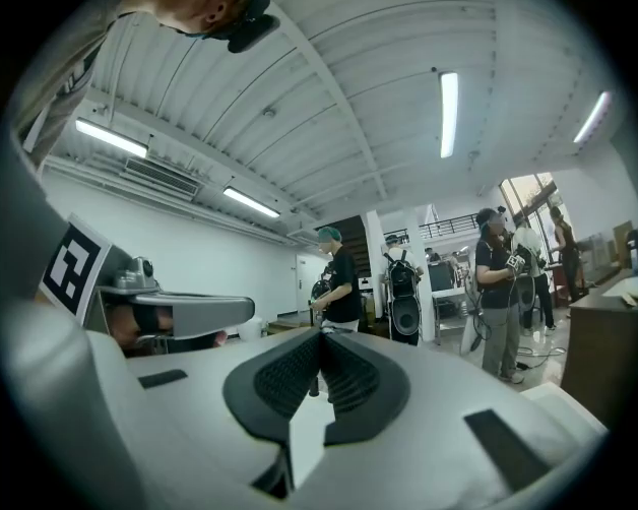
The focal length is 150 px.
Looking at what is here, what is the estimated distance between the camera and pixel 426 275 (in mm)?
2275

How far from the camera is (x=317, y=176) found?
2428 mm

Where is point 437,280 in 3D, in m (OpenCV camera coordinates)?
(2.212, 0.498, 2.432)

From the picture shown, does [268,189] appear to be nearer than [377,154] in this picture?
No

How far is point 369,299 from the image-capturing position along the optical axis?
303.9 centimetres

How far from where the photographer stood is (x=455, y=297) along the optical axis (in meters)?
1.86

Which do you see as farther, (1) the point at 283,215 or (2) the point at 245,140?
(1) the point at 283,215

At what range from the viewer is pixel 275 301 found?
4192 mm

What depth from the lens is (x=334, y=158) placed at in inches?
81.41

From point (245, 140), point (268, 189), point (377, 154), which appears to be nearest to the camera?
point (245, 140)

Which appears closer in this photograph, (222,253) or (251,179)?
(251,179)

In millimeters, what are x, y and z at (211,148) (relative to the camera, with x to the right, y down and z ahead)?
(-1448, -1422, 1550)

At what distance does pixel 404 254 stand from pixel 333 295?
46.01 inches

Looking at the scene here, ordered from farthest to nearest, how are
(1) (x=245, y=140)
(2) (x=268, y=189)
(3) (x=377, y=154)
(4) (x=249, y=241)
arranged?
(4) (x=249, y=241)
(2) (x=268, y=189)
(3) (x=377, y=154)
(1) (x=245, y=140)

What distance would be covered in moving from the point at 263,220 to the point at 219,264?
5.114 ft

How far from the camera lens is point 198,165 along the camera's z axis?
5.855ft

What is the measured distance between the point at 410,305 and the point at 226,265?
3569 mm

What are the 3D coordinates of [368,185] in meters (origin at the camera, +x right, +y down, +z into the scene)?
(0.952, -1.342, 2.716)

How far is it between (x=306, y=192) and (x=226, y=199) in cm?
168.5

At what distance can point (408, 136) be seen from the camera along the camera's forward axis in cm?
158.9

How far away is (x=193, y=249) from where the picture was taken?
2.60 m

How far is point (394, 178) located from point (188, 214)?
4.09m

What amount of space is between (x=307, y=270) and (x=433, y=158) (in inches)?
190.18
